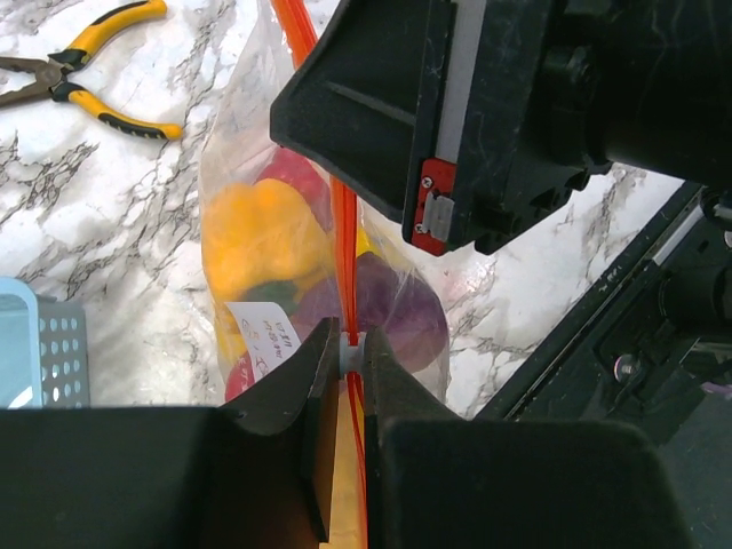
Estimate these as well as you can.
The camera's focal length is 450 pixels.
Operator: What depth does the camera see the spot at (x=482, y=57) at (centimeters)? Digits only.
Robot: 7.3
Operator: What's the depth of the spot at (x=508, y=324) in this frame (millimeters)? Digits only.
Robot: 398
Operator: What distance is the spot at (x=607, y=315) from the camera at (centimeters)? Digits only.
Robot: 41.5
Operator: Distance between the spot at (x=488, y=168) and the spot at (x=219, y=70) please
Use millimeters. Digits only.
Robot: 361
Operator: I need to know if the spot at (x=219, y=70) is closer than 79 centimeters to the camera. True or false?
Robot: True.
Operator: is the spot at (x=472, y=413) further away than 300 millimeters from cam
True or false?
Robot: True.
